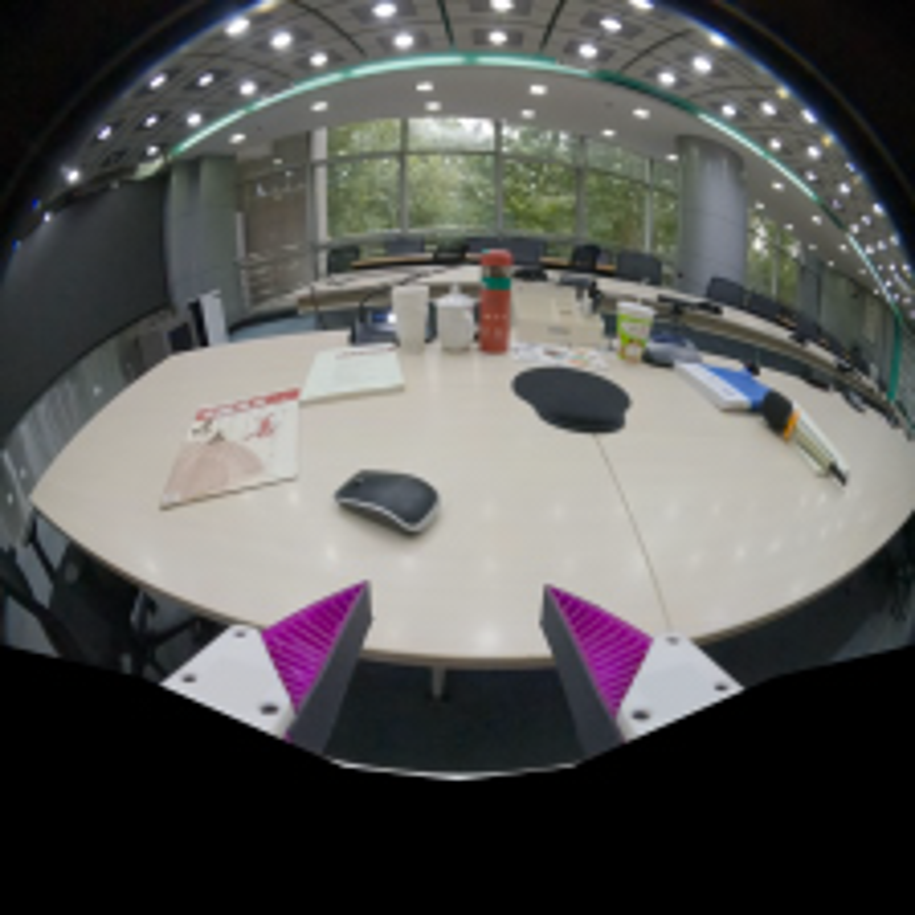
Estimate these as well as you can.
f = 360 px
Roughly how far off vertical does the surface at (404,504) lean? 83 degrees
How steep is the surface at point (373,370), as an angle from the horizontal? 1 degree
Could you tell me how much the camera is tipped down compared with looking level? 36 degrees
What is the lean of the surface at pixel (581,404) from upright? 83 degrees
